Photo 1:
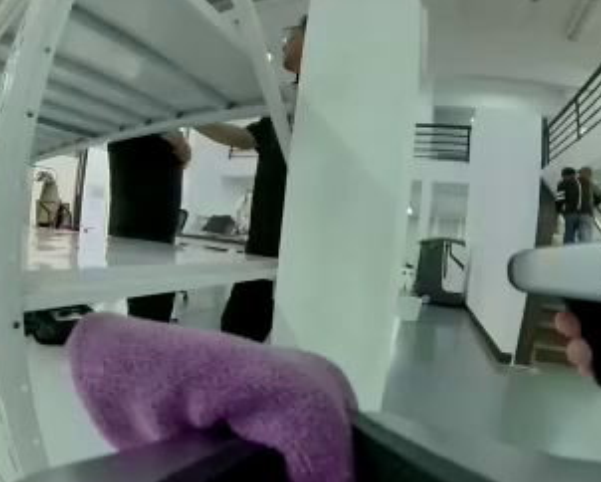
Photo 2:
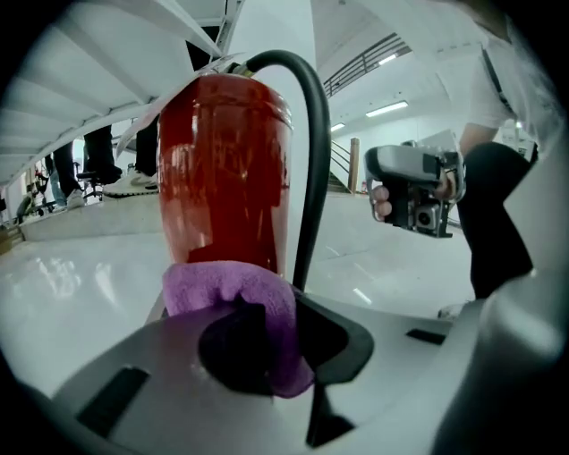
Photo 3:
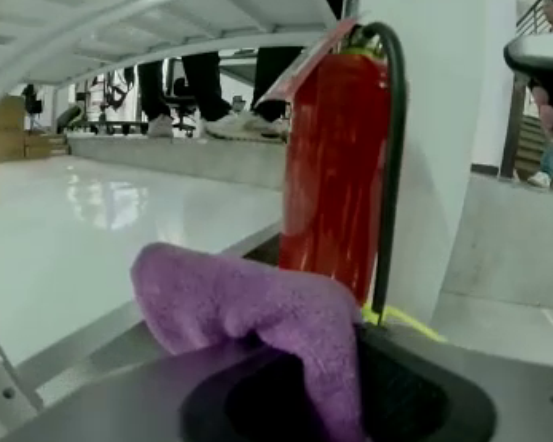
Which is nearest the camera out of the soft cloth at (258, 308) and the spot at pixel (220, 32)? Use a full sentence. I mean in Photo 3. Of the soft cloth at (258, 308) and the spot at pixel (220, 32), the camera is closer to the soft cloth at (258, 308).
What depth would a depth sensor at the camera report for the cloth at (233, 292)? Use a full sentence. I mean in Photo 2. From where the picture was taken, the cloth at (233, 292) is about 79 mm away.
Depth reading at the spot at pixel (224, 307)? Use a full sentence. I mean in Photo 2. The spot at pixel (224, 307) appears at a camera distance of 72 mm.
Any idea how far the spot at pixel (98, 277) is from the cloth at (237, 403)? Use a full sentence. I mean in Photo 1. As the crow flies, the spot at pixel (98, 277) to the cloth at (237, 403) is 314 mm.
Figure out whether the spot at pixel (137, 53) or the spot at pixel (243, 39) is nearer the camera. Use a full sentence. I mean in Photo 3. When the spot at pixel (243, 39) and the spot at pixel (137, 53) are compared by distance to the camera, the closer is the spot at pixel (243, 39).
